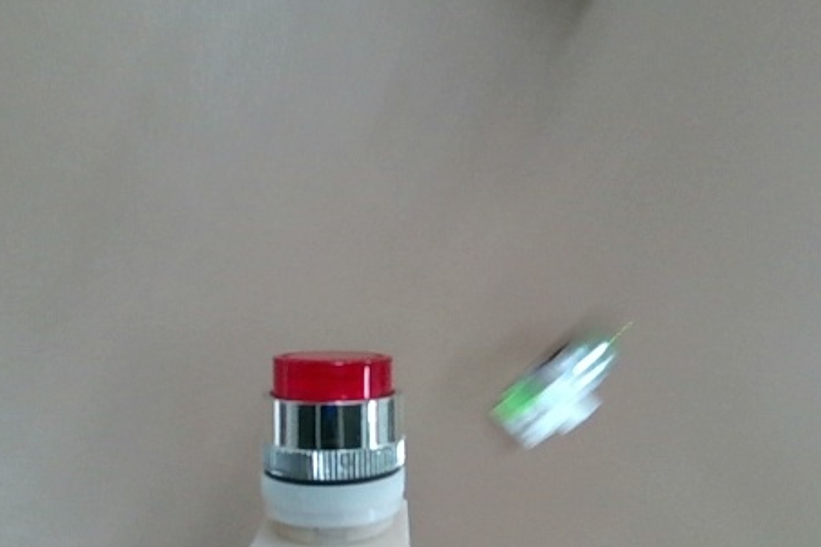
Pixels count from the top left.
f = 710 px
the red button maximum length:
0.022 meters.
